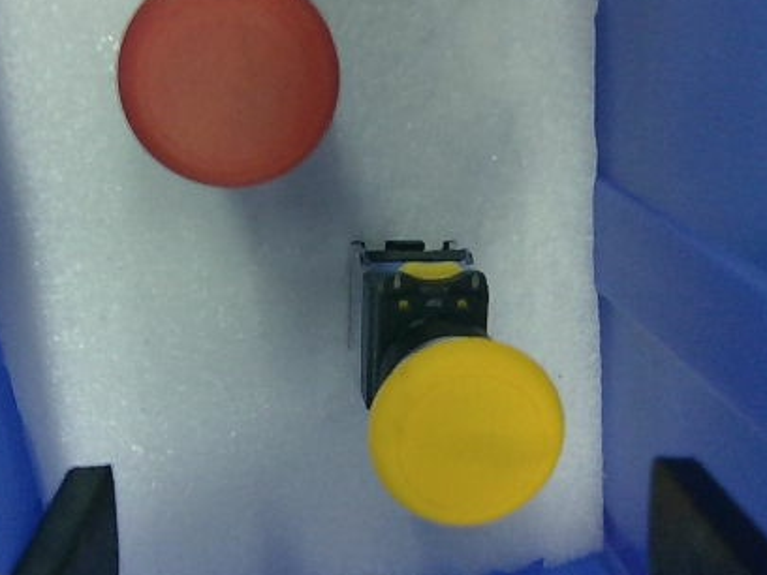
Relative to the gripper, the yellow cap @ (467, 425) is on the right.
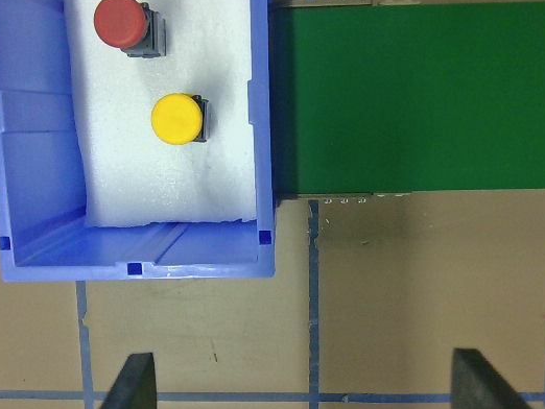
Relative to the gripper, the white foam @ (144, 181) is on the left.
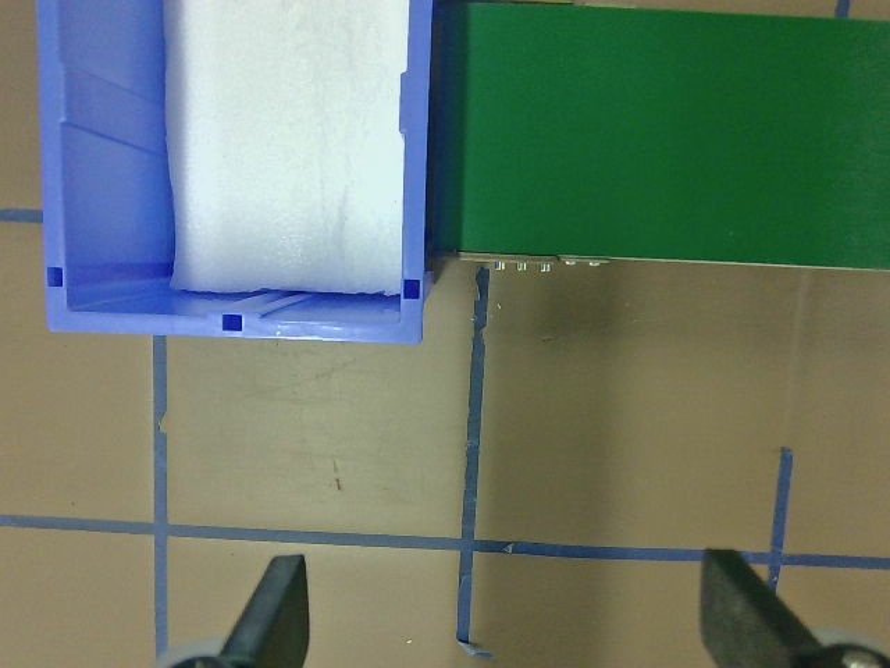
Relative to the gripper, the white foam @ (285, 146) is on the left.
